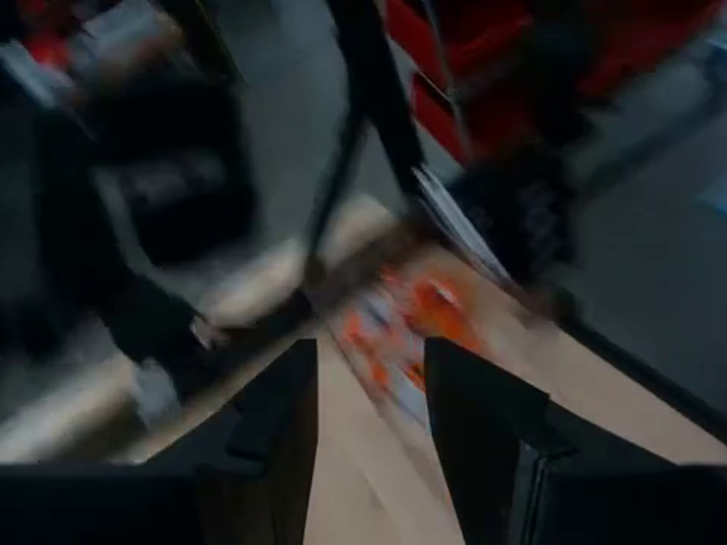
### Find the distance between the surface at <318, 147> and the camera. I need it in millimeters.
Around 2451 millimeters

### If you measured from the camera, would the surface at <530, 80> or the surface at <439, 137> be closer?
The surface at <530, 80>

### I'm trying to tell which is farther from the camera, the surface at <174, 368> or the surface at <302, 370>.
The surface at <174, 368>

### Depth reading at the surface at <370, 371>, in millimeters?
Around 544 millimeters

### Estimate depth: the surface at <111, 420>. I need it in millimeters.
Around 617 millimeters

